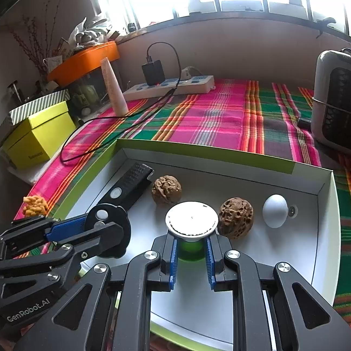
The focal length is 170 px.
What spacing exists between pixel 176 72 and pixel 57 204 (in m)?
0.50

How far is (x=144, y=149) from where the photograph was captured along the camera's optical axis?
19.4 centimetres

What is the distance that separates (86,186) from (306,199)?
0.23m

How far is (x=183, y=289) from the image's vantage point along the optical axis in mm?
101

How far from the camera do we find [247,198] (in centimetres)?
13.9

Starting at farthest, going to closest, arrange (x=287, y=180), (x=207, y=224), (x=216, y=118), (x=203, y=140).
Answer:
(x=216, y=118)
(x=203, y=140)
(x=287, y=180)
(x=207, y=224)

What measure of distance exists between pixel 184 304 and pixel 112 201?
10.9 cm

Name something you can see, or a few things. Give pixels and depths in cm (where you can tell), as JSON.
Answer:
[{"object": "brown walnut", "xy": [167, 190], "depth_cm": 14.0}, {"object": "round white lid", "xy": [192, 221], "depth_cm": 10.0}, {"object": "darker pitted nut", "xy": [236, 217], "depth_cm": 10.3}, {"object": "yellow-green box", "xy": [39, 135]}]

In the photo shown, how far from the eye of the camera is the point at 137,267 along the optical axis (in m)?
0.07

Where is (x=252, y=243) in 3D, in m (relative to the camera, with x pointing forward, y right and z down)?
(0.111, 0.059, 0.053)

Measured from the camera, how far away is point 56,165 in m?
0.30

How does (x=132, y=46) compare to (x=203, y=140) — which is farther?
(x=132, y=46)

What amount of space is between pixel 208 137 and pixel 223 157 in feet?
0.25

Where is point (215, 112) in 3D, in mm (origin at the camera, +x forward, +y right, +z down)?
(262, 66, -108)

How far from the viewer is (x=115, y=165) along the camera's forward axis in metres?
0.21

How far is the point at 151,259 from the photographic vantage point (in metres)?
0.07

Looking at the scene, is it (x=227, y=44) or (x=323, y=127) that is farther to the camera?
(x=227, y=44)

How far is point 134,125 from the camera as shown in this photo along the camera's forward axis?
0.948 ft
